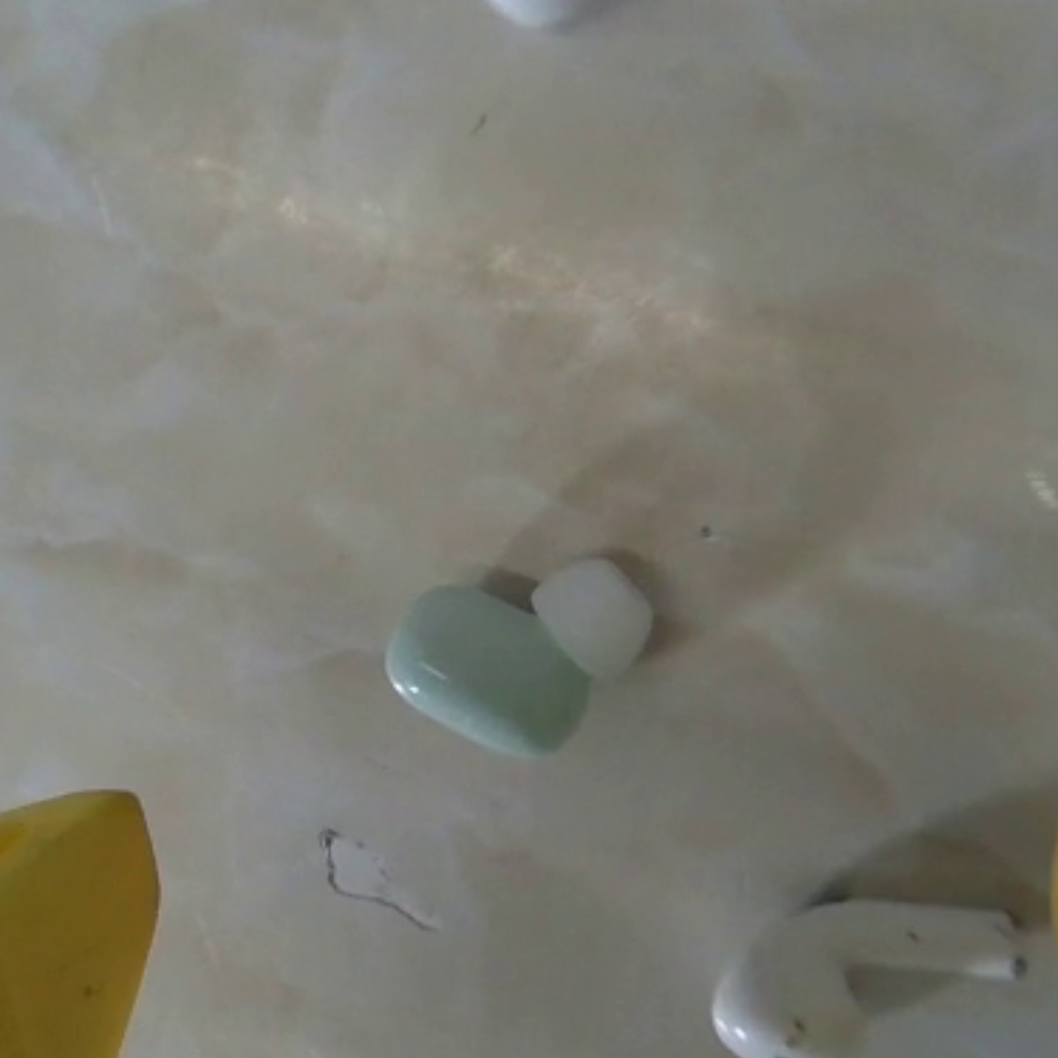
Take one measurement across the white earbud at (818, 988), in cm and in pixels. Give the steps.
Physical size ~ 3.1 cm
Edge pixels: (719, 1039), (980, 908)
Size in pixels = sqrt((980 - 719)**2 + (1039 - 908)**2) = 292 px
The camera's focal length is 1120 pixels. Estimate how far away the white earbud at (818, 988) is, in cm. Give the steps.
Depth = focal length * physical size / size in pixels = 1120 * 3.1 / 292 = 11.9 cm
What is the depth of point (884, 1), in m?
0.107
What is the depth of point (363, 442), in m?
0.124
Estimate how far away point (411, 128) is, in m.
0.118
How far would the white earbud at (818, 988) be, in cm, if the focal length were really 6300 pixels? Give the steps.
Depth = focal length * physical size / size in pixels = 6300 * 3.1 / 292 = 66.9 cm
